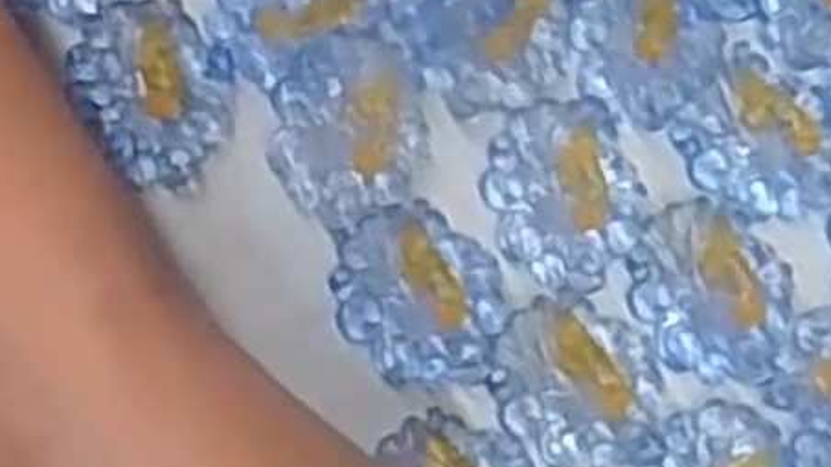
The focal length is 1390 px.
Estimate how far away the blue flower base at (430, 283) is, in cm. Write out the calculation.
Edge pixels: (418, 202), (418, 386)
True size ≈ 3.6 cm
Size in the image = 386 − 202 = 184 px
Distance = focal length × true size / size in the image = 1390 × 3.6 / 184 = 27.2 cm
